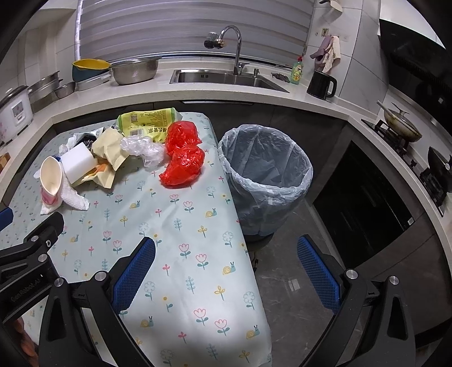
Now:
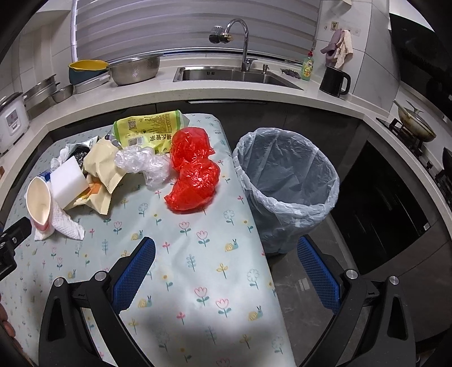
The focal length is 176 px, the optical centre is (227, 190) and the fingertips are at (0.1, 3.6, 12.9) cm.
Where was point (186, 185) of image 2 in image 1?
[176, 164]
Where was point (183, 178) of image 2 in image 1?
[175, 159]
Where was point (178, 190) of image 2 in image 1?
[171, 168]
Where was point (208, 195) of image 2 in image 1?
[195, 173]
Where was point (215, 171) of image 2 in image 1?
[200, 155]
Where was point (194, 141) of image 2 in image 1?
[185, 132]
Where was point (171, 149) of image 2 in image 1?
[166, 139]
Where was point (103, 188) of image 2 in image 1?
[109, 167]
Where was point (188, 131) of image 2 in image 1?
[180, 123]
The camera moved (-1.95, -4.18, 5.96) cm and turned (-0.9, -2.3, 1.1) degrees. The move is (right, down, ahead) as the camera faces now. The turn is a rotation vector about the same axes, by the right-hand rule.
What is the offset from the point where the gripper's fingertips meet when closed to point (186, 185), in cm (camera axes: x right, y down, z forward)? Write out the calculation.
Match in image 1: (176, 164)
Lens distortion: small
Corrected for the turn = (176, 164) rotated by (0.9, 2.3, -1.1) degrees = (183, 162)
Disparity in y = 162 - 185 = -23 px
Pixels from centre = 162 - 190 = -28 px
Depth = (focal length × move down - pixels from centre × move ahead) / disparity = (176 × (-4.18) - (-28) × 5.96) / (-23) = (-735.68 - (-166.88)) / (-23) = -568.8 / (-23) = 24.7 cm
Right of the camera ≈ -5.9 cm
Down from the camera ≈ -0.6 cm
From the fingertips = (right, down, depth) - fingertips = (-5.9, -0.6, 24.7) - (0.1, 3.6, 12.9) = (-6.0, -4.2, 11.8) cm
Is that point where the fingertips would close? no
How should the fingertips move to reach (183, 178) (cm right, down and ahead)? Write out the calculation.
Match in image 1: (175, 159)
Lens distortion: small
Corrected for the turn = (175, 159) rotated by (0.9, 2.3, -1.1) degrees = (182, 157)
Disparity in y = 157 - 178 = -21 px
Pixels from centre = 157 - 190 = -33 px
Depth = (focal length × move down - pixels from centre × move ahead) / disparity = (176 × (-4.18) - (-33) × 5.96) / (-21) = (-735.68 - (-196.68)) / (-21) = -539 / (-21) = 25.7 cm
Right of the camera = (x - centre x) × depth / focal length = (183 - 227) × 25.7 / 176 = -6.4 cm
Down from the camera = (y - centre y) × depth / focal length = (178 - 190) × 25.7 / 176 = -1.8 cm
From the fingertips = (right, down, depth) - fingertips = (-6.4, -1.8, 25.7) - (0.1, 3.6, 12.9) = (-6.5, -5.4, 12.8) cm
Is that point where the fingertips would close? no
